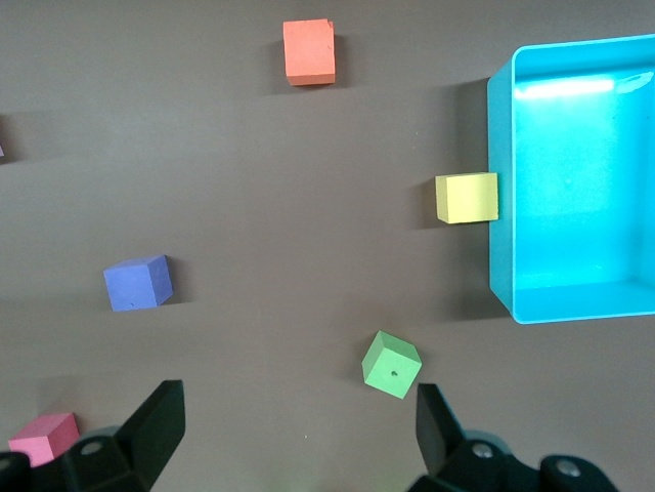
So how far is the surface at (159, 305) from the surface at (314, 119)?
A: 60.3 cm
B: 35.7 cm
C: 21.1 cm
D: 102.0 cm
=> B
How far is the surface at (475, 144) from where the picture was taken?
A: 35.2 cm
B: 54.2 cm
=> B
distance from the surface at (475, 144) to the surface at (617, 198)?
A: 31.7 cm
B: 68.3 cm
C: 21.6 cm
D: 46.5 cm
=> C
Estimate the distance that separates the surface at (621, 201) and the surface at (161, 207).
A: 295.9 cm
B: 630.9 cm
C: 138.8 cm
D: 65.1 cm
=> D
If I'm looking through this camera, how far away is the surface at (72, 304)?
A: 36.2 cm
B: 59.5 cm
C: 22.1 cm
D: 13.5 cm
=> B
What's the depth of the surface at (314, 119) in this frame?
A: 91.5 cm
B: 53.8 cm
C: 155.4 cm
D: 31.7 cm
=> B
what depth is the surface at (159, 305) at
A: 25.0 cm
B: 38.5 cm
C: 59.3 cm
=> C
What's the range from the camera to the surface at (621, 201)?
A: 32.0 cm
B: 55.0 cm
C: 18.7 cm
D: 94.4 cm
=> B
